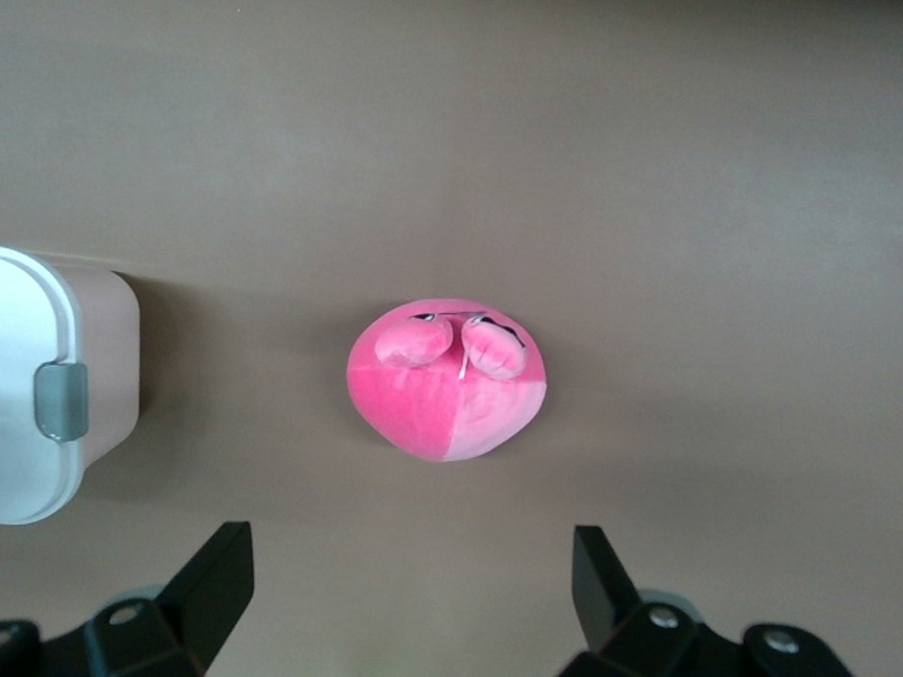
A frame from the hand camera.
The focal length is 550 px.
### Turning the picture a quarter turn clockwise, is the hot-pink toy then below or above the lid?
1) below
2) above
1

### If the lid slid into the hot-pink toy, which way would the hot-pink toy get knocked from the camera's view, left or right?
1) left
2) right
2

